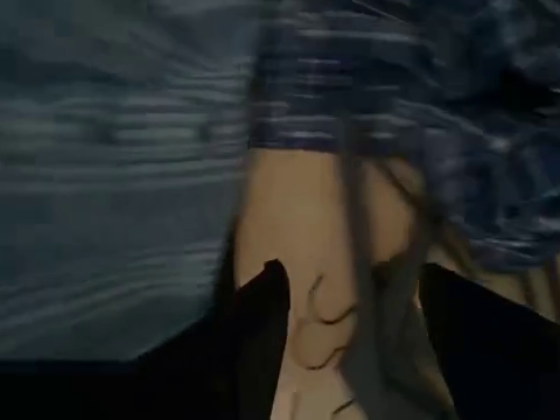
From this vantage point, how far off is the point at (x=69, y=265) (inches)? 12.5 inches
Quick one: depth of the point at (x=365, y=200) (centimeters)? 38.4 centimeters
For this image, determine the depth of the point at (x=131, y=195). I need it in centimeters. 38.5 centimeters
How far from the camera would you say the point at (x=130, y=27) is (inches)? 15.2 inches
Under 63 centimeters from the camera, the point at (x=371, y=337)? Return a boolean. true
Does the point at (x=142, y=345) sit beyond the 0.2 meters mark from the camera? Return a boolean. true
